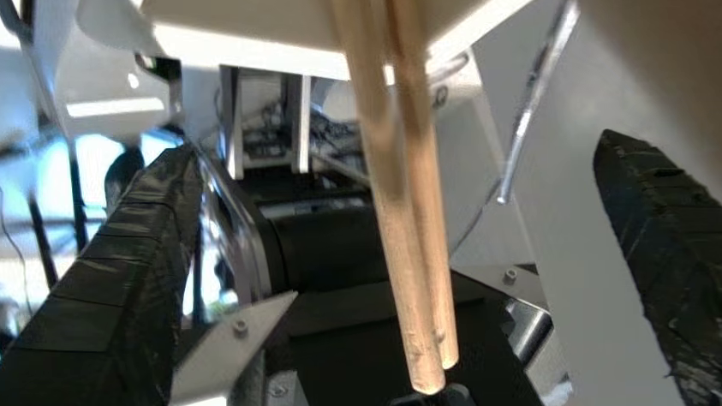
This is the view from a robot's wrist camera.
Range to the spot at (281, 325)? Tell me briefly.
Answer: 38.7 cm from the camera.
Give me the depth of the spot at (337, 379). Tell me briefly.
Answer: I'd say 36.6 cm.
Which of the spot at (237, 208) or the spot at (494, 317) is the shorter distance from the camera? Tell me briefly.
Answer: The spot at (494, 317) is the nearer one.
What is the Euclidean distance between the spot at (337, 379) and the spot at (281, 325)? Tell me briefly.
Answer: Estimated: 5.4 cm.
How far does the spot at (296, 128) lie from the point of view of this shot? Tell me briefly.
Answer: 77.3 cm.
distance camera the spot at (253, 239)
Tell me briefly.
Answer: Approximately 46.5 cm.
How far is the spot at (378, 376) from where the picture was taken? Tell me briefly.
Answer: Roughly 37.2 cm.
